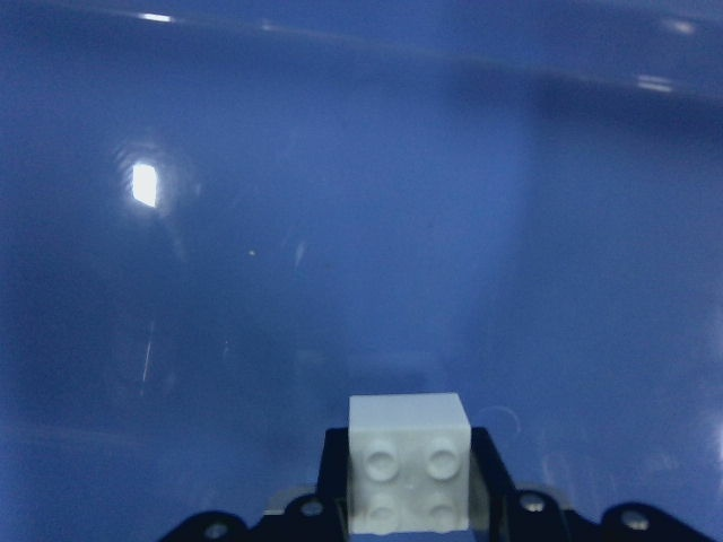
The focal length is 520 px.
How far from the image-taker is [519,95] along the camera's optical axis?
0.466 feet

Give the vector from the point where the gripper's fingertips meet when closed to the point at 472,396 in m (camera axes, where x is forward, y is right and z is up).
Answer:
(0.001, 0.021, 0.019)

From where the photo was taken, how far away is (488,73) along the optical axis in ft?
0.460

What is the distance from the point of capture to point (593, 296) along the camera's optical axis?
156mm

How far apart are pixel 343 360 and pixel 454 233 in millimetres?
50

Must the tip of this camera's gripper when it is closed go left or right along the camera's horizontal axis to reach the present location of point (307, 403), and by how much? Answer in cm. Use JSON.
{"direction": "left", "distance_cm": 3.0}

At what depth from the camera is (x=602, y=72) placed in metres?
0.140

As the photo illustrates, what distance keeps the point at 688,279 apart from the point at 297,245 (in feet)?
0.383

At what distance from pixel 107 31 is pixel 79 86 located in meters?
0.016

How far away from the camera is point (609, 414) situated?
0.165 m

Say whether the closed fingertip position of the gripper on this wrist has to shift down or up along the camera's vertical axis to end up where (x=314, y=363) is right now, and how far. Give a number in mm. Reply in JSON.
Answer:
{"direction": "up", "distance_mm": 31}

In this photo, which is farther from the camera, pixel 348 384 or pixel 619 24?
pixel 348 384

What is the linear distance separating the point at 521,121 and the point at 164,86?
0.096m

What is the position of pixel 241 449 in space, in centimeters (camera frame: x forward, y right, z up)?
(16.1, -3.8, -5.5)

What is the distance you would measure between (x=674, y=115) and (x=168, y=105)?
0.138 m

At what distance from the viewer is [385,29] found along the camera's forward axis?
0.133 metres

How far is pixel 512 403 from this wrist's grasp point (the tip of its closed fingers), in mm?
37

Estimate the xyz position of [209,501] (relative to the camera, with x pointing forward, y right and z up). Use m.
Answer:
(0.165, -0.049, -0.072)

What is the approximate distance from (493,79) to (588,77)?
2.6 cm

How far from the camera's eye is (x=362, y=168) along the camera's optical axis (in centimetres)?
14.4

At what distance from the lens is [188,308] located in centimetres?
15.1

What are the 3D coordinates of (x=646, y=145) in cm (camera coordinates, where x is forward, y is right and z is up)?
(14.7, 7.9, 3.6)

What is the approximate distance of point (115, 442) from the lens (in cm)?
15.9

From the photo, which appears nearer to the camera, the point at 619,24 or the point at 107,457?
the point at 619,24
